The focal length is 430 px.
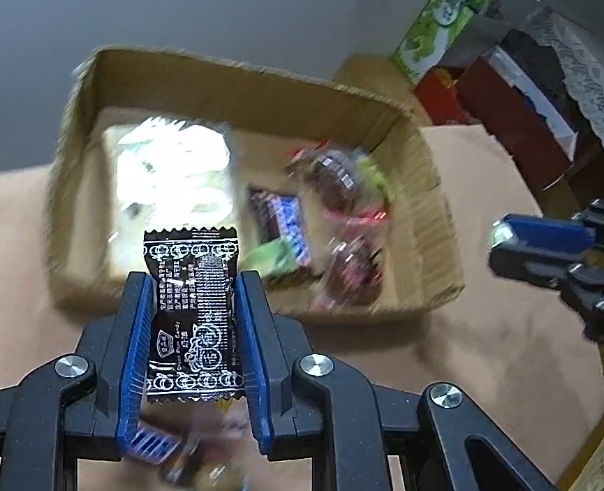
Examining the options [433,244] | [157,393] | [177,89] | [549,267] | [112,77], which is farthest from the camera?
[433,244]

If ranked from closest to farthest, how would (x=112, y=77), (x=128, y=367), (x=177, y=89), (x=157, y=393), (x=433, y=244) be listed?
(x=128, y=367) < (x=157, y=393) < (x=112, y=77) < (x=177, y=89) < (x=433, y=244)

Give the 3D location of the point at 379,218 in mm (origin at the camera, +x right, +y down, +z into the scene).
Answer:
(58, -18, 316)

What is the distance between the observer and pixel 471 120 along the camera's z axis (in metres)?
0.848

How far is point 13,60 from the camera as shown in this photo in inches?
20.51

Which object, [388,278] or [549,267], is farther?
[388,278]

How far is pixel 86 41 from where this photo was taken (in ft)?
1.852

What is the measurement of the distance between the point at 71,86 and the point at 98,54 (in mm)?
504

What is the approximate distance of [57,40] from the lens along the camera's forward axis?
534mm

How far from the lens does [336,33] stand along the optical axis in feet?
2.667

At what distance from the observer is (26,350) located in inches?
7.90

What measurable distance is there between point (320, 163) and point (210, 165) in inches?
3.66

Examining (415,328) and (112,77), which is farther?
(415,328)

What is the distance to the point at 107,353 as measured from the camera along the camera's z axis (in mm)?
82

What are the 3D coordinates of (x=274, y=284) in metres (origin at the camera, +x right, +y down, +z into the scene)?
(-0.018, 0.025, 0.278)

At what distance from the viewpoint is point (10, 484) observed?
0.047 metres

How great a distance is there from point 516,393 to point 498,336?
0.192ft

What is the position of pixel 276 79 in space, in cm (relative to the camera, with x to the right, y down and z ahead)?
(-1.5, -12.0, 29.6)

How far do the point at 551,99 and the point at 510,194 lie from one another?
640 mm

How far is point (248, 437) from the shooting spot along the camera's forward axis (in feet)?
0.791

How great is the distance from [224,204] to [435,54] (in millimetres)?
815

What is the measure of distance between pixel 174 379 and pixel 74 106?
18.2 cm
